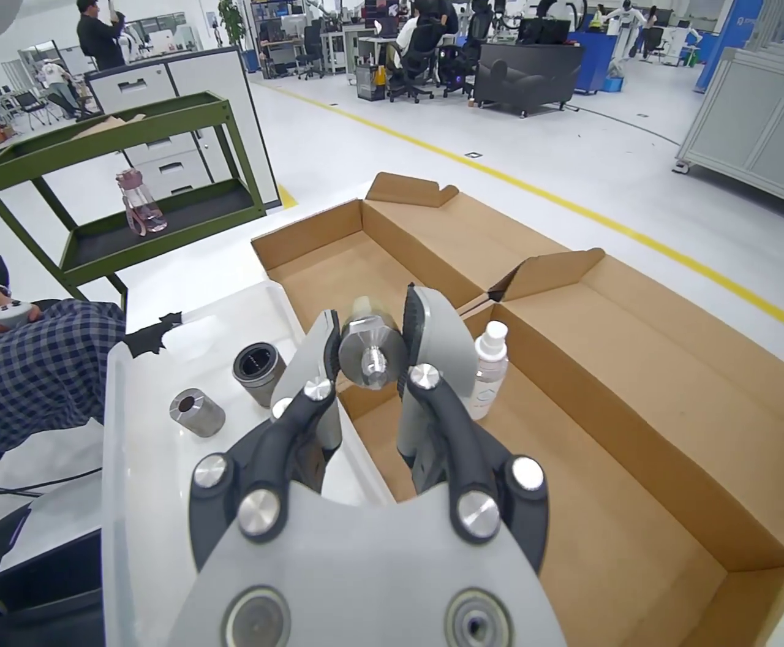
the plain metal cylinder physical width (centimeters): 3.7
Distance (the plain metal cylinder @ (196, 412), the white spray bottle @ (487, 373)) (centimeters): 29.5
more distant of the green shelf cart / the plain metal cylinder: green shelf cart
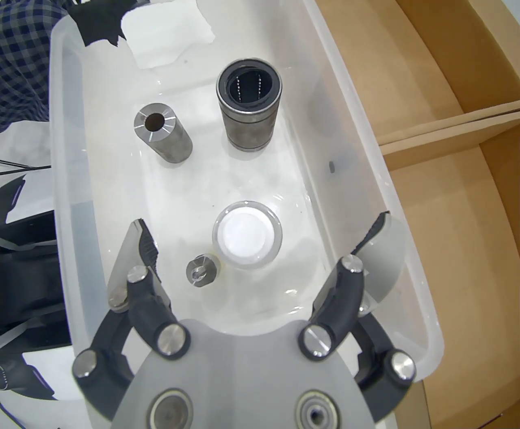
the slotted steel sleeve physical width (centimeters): 3.4
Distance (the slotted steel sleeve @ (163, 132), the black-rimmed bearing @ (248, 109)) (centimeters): 7.7
